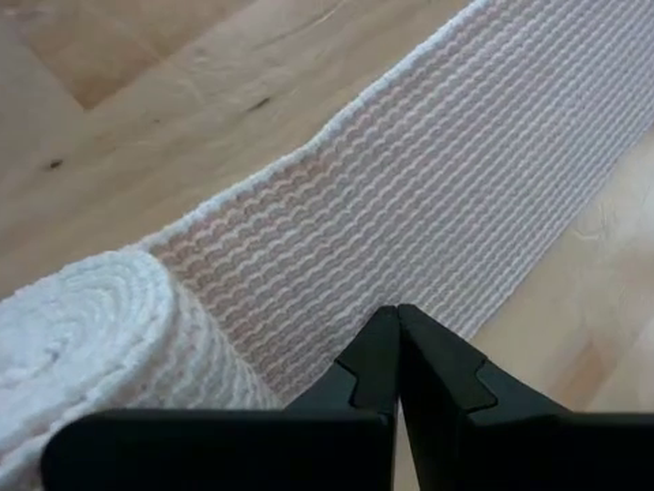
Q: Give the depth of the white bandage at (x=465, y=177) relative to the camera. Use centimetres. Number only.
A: 10.8
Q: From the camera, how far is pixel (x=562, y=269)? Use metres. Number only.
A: 0.132
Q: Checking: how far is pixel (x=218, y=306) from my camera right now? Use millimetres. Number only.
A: 86
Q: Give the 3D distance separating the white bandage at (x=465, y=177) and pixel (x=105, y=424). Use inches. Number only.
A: 3.7
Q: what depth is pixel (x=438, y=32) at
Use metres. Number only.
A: 0.098
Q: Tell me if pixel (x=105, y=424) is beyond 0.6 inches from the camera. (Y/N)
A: Y
